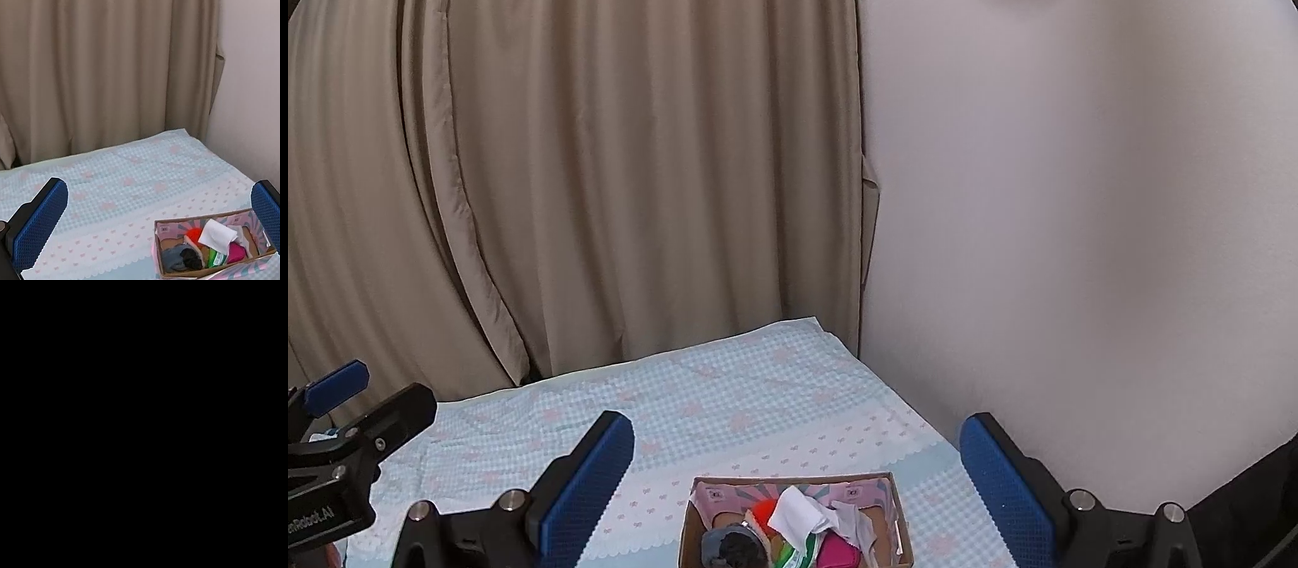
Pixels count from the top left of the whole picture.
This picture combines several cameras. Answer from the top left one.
The small cardboard box seen at column 185, row 274 to the white cloth seen at column 217, row 237, how far? [millimetres] A rough figure will do. 138
Could you estimate how far point column 89, row 269 is from the camera? [millimetres] A rough figure will do. 546
For this image, is the small cardboard box seen at column 185, row 274 less than 1000 mm away from the camera? Write 1 for yes and 0 for no. 1
Tell me how far into the scene the bed seen at column 107, row 185 sits, measured from the camera. [millimetres] A rough figure will do. 837
closer one? point column 151, row 247 / the white cloth seen at column 217, row 237 white cloth seen at column 217, row 237
Compared to point column 264, row 254, how much farther from the lens is point column 160, row 130? [millimetres] A rough figure will do. 755
distance camera point column 50, row 171
[millimetres] A rough figure will do. 828
What's the distance from my viewpoint to point column 171, row 119? [millimetres] A rough figure will do. 1239
